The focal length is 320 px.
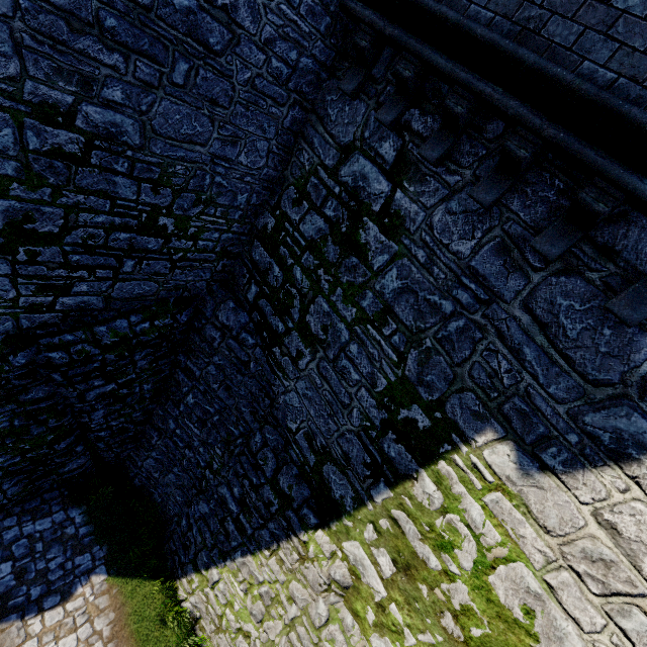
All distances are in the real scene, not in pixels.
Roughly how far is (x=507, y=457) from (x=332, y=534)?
4117 millimetres

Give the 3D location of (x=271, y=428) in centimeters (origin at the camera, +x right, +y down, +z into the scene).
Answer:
(-121, 243, 752)

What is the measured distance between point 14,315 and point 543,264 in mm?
8500

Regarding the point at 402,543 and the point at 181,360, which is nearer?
the point at 402,543

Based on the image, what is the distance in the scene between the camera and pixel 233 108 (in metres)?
5.24

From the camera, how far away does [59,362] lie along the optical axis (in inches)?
259

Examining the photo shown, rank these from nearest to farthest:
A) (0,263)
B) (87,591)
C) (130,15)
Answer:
1. (130,15)
2. (0,263)
3. (87,591)

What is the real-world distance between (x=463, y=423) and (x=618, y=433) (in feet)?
5.46

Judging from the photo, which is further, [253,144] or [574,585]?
[253,144]

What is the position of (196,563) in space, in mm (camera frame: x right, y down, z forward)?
(-3380, 6396, 8617)

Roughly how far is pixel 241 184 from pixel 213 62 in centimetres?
203

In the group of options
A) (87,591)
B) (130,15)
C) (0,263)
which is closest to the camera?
(130,15)

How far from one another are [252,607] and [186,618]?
8.65 ft

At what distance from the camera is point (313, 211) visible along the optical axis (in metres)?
6.19

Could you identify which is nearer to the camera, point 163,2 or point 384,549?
point 163,2

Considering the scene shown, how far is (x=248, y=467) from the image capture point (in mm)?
7703

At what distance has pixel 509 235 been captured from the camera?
408 cm

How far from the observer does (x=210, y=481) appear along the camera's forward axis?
8531 mm

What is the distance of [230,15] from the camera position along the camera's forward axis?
14.2ft

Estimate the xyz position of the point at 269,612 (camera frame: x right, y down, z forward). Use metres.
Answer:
(-1.24, 6.61, 7.41)

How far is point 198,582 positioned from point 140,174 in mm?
9808

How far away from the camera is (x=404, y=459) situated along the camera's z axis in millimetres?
5352

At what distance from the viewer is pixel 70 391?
7266 mm
